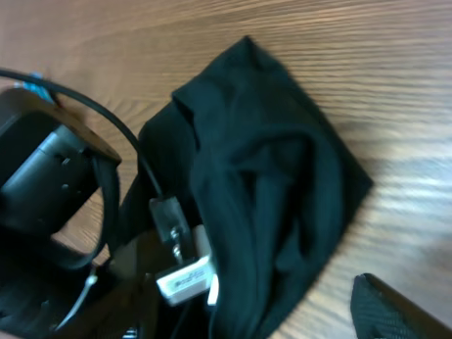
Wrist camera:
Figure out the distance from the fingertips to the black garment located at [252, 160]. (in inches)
4 in
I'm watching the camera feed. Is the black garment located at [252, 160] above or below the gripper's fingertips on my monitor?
above
